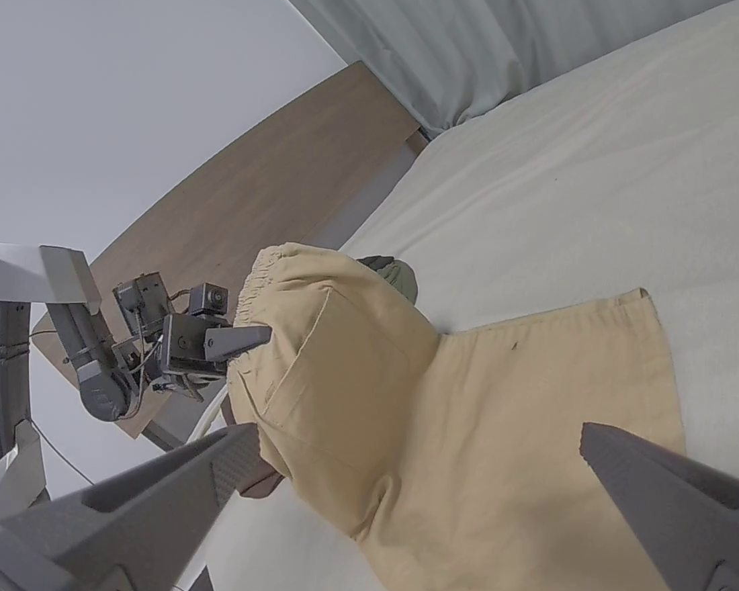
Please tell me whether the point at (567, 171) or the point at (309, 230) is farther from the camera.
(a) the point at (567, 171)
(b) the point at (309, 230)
b
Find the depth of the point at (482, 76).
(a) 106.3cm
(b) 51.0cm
a
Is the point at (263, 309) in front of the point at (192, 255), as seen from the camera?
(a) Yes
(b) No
a
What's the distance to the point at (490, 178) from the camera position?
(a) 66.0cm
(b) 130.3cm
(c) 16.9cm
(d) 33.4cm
a
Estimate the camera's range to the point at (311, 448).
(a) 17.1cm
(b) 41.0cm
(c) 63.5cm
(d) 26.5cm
d
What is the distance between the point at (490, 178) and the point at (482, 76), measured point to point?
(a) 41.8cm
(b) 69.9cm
b
